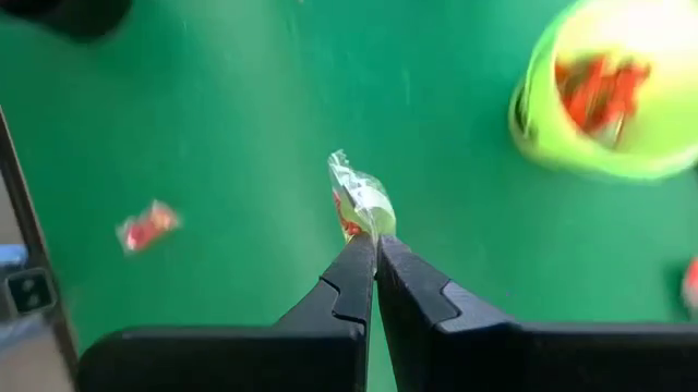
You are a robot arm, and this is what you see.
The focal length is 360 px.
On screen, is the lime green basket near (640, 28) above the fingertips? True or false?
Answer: True.
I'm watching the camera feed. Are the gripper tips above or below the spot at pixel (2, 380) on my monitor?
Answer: In the camera image, the gripper tips are above the spot at pixel (2, 380).
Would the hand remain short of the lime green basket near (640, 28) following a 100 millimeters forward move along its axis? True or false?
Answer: true
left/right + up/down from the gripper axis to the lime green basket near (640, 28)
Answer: Go 247 millimeters to the right and 84 millimeters up.
